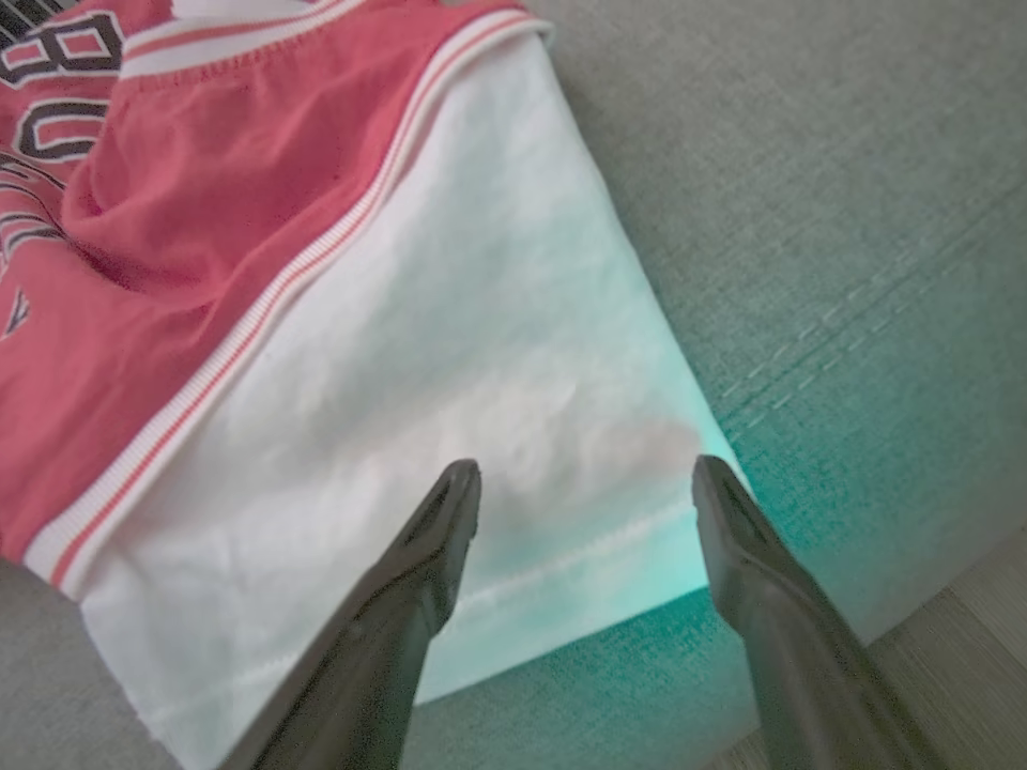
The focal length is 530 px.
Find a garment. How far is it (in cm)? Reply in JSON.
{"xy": [316, 268], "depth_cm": 11.5}
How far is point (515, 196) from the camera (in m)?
0.114
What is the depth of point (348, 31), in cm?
14.0
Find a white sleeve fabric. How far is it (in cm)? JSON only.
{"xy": [473, 343], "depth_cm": 11.6}
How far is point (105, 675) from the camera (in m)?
0.123
